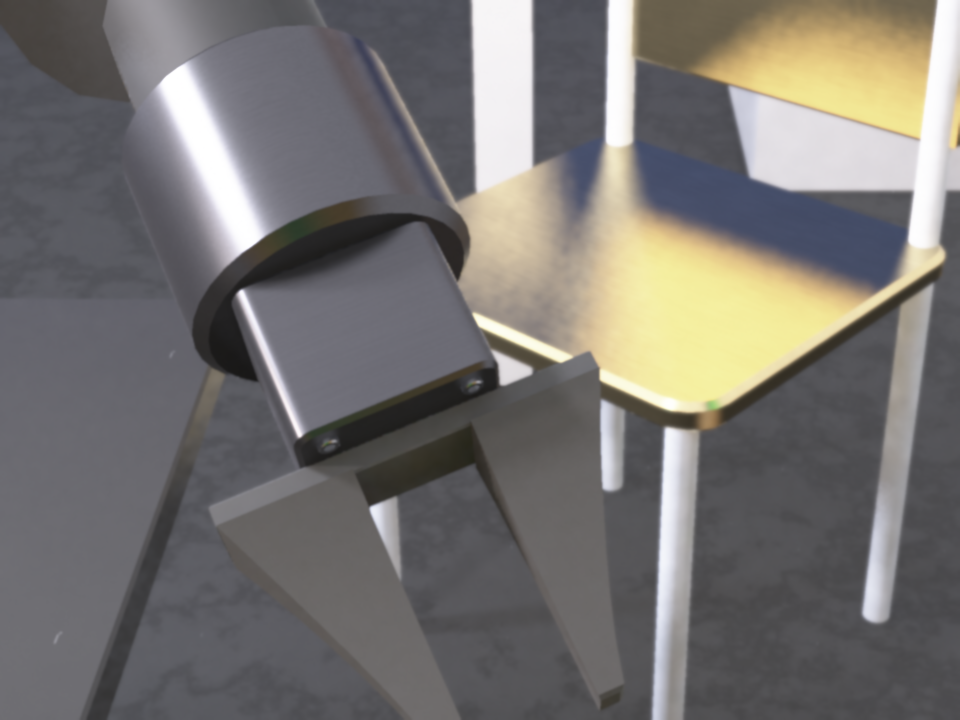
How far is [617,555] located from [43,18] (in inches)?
61.75

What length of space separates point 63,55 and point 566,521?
0.627ft

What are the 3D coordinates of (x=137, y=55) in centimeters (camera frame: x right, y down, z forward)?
(-8.5, -7.6, 41.5)

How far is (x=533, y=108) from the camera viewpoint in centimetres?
315.6

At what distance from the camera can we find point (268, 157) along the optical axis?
375 mm

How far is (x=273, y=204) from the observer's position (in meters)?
0.370

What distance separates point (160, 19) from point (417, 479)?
0.132 metres

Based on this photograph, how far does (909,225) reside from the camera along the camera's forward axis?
105.96 inches

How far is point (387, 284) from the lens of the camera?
0.372 metres

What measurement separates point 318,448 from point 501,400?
0.043 metres

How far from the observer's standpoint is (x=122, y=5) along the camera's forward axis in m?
0.420

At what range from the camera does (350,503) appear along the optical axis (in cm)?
36.1

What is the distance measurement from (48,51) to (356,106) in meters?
0.104

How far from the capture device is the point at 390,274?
37.3 cm

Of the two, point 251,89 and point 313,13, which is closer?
point 251,89

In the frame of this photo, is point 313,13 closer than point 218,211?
No

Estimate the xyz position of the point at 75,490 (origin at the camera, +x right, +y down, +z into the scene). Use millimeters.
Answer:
(-210, 68, 864)

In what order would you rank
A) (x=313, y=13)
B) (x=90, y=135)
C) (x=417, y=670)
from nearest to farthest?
(x=417, y=670) < (x=313, y=13) < (x=90, y=135)

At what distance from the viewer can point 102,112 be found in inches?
125.18

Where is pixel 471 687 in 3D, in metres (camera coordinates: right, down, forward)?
(-0.009, 0.345, 1.757)

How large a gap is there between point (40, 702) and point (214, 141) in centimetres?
41.7

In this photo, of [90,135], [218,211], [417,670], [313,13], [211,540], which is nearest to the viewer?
[417,670]
